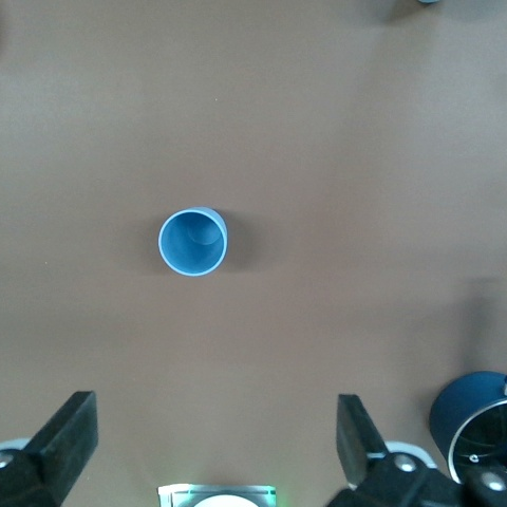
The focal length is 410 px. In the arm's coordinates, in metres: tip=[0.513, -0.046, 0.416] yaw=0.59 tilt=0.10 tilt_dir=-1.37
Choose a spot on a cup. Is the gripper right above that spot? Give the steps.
Cup: pixel (194, 237)
Where the gripper would land: (248, 234)
Error right in the image ≈ -0.076 m
Error up in the image ≈ -0.002 m
Image right, in the arm's axes = (cos(yaw), sin(yaw)) = (cos(0.59), sin(0.59)) = (0.831, 0.556)
Image up, in the arm's axes = (-sin(yaw), cos(yaw)) = (-0.556, 0.831)
Move = error right × image right + error up × image up = -0.076 × (0.831, 0.556) + (-0.002) × (-0.556, 0.831) = (-0.062, -0.044) m
Goal = tip + move = (0.513, -0.046) + (-0.062, -0.044) = (0.451, -0.090) m
Distance to move = √((-0.062)² + (-0.044)²) = 0.076 m
Lined up (within 0.02 m)? 0.076 ≥ 0.02, so no
